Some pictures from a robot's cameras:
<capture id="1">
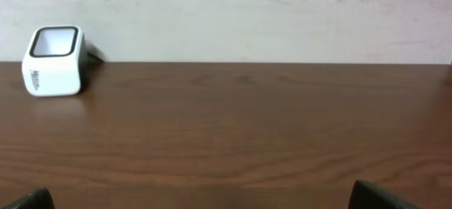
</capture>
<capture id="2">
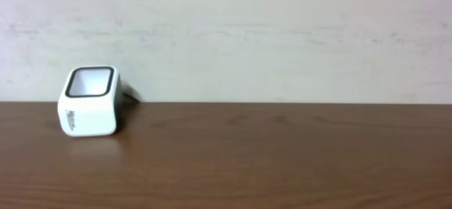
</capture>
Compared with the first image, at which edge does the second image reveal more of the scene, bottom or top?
Top
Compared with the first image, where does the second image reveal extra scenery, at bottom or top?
Top
